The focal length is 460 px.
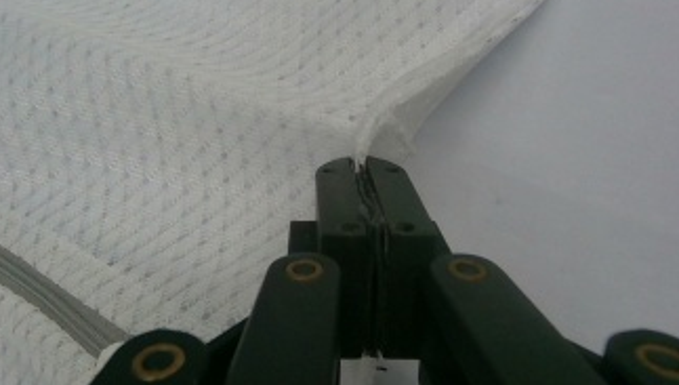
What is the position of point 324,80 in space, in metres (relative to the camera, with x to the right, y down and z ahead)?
(-0.005, -0.034, 0.137)

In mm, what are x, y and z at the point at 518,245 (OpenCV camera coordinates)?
(48, 14, 127)

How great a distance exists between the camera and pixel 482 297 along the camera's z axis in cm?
6.6

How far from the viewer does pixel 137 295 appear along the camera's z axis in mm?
125

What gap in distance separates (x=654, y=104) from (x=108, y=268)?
16.1 cm

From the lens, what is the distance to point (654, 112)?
0.13 m

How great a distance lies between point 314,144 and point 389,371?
0.192 feet

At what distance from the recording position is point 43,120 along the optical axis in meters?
0.16

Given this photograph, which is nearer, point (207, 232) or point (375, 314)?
point (375, 314)

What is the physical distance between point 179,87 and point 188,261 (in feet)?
0.18

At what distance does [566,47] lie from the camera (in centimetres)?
13.5

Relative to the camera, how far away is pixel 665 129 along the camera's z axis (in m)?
0.12

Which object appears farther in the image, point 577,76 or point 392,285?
point 577,76

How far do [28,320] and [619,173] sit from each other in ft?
0.56

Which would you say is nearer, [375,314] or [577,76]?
[375,314]

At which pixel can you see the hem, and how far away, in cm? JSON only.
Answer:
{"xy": [387, 125], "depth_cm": 11.7}

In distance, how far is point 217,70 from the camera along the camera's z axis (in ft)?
0.48

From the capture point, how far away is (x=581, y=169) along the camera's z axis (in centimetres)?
12.7
